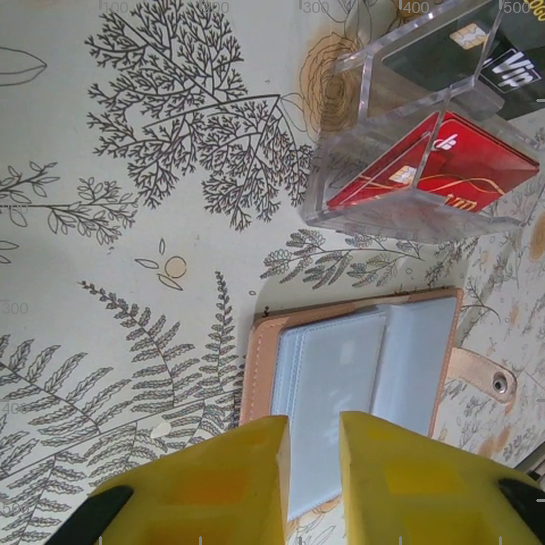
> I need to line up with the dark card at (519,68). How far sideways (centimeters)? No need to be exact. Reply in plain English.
8 centimetres to the right, approximately.
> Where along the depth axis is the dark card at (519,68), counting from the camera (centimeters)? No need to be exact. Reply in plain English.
About 17 centimetres.
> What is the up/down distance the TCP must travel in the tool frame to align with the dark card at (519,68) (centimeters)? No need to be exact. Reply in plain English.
Shift 7 centimetres up to line up.
